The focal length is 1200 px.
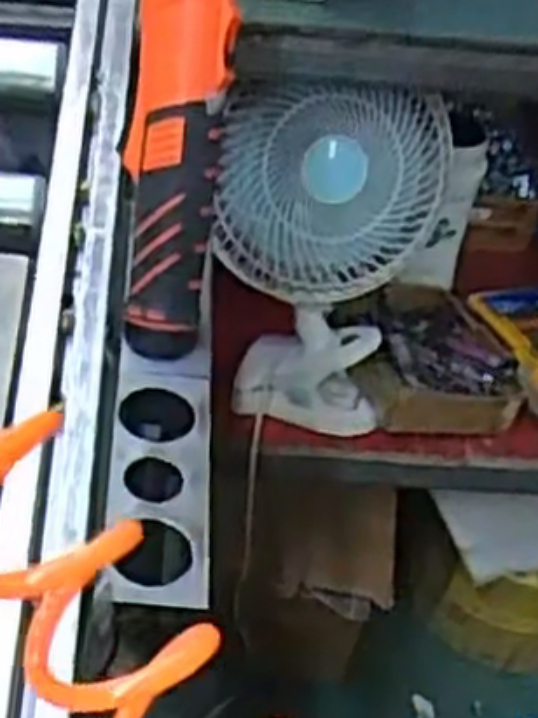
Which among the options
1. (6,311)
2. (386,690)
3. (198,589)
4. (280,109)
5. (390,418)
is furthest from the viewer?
(386,690)

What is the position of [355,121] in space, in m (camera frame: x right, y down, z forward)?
(0.066, -0.180, 0.956)

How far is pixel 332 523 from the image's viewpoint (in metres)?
1.193

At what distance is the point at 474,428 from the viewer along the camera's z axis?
1.106m

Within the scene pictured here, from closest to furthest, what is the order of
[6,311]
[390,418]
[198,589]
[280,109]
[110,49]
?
[198,589]
[6,311]
[110,49]
[280,109]
[390,418]

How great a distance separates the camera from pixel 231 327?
3.745 ft

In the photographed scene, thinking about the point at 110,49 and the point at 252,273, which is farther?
the point at 252,273

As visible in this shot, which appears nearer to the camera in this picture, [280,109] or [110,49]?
[110,49]

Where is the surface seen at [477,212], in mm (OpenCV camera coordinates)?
(216, -150, 1291)

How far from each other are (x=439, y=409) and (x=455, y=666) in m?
0.408

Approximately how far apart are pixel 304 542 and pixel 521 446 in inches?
8.98

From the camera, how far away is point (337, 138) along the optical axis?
37.86 inches

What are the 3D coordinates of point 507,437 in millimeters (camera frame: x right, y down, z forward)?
(218, 73, 1114)

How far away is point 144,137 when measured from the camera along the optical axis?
63.2cm

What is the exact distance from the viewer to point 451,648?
1.364 metres

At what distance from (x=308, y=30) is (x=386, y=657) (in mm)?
767

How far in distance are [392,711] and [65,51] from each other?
817mm

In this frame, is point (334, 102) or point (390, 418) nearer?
point (334, 102)

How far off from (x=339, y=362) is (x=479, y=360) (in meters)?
0.154

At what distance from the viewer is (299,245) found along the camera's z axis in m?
0.992

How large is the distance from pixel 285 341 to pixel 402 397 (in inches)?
4.73

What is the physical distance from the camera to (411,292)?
1.192 metres

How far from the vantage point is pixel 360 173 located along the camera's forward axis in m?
0.976
